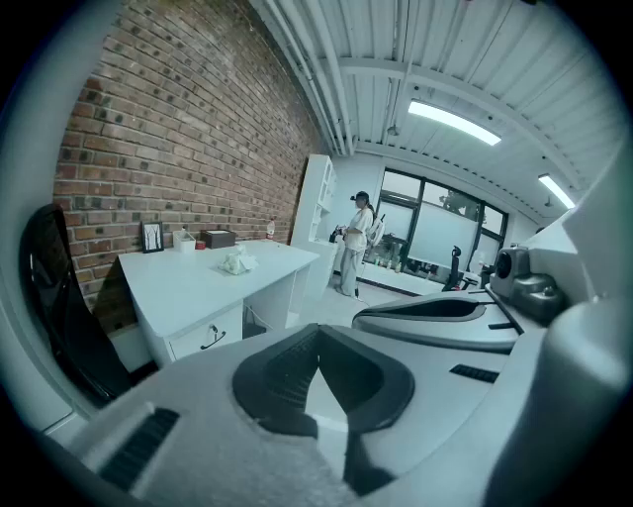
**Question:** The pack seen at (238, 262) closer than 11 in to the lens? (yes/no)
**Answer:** No

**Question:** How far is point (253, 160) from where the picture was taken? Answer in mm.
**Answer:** 1027

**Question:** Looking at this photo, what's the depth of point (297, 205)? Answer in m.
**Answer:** 2.012

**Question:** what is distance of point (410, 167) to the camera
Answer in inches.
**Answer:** 102.2

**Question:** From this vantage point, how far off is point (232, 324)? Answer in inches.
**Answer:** 20.2

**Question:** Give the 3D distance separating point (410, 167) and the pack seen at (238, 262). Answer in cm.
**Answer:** 355.9

